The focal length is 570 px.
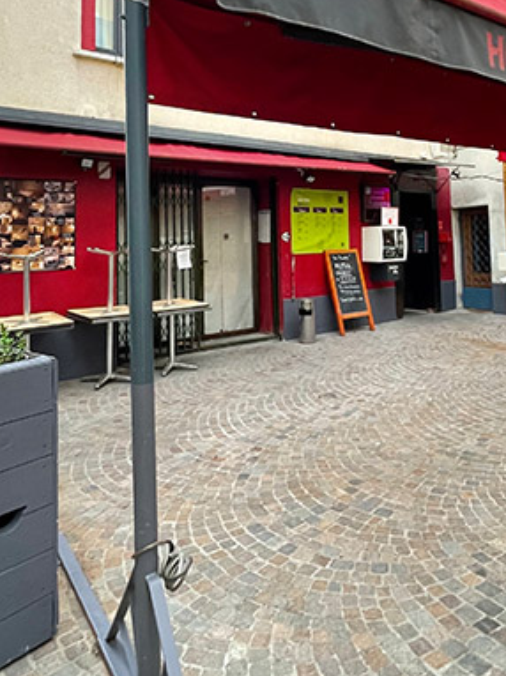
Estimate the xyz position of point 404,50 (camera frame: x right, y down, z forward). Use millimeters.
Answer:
(544, -1033, 1817)

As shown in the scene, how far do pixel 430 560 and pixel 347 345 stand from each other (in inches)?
231

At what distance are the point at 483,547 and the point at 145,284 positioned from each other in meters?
2.44

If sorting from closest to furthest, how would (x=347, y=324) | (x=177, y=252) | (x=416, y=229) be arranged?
(x=177, y=252)
(x=347, y=324)
(x=416, y=229)

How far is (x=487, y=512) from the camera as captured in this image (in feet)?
12.1

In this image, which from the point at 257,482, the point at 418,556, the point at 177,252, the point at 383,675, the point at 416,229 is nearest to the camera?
the point at 383,675

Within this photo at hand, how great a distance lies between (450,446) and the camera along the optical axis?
4.75m

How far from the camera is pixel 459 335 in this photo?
31.0ft

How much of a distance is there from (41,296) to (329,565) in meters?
5.21

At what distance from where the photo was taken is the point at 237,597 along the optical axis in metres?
3.08

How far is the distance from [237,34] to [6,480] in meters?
2.40

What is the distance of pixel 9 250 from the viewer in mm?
6899

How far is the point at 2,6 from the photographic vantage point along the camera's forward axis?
6273 mm

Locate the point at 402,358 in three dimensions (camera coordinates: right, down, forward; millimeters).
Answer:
(2095, 197, 7981)

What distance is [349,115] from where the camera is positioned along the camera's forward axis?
3919mm

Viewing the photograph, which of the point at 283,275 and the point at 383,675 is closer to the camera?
the point at 383,675

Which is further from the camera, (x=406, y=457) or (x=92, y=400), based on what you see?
(x=92, y=400)

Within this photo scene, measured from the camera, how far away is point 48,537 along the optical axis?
2746 millimetres

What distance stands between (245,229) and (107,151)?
11.2 feet

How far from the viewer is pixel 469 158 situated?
1145 cm

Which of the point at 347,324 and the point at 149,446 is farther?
the point at 347,324

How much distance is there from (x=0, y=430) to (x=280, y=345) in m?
6.87

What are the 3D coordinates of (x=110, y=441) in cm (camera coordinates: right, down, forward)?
(-117, 77, 525)
